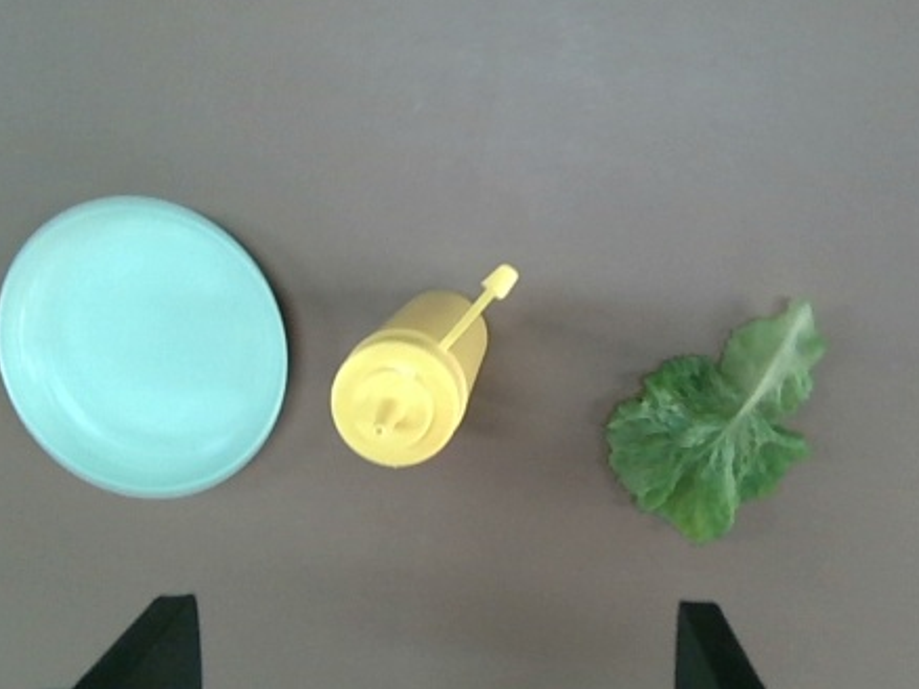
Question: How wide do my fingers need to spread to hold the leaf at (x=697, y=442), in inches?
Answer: 4.0 inches

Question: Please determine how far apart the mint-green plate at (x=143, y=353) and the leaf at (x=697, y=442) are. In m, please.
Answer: 0.376 meters

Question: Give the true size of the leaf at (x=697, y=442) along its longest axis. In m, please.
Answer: 0.159 meters

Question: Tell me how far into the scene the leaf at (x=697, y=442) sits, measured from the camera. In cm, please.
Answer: 52.7 centimeters

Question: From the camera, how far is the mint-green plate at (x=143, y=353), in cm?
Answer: 55.2 centimeters

